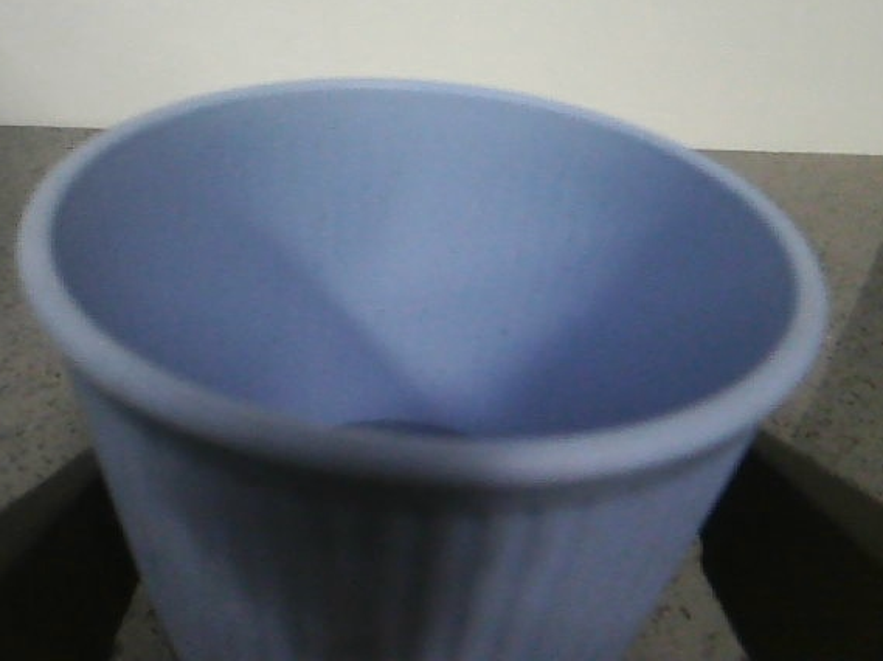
> how much up/down does the arm need to go, in the gripper's own frame, to face the pale blue ribbed cup @ (x=430, y=357) straight on
Up 1.2 centimetres
> How far does the TCP still need to travel forward to reach the level of the pale blue ribbed cup @ (x=430, y=357)?
1.6 centimetres
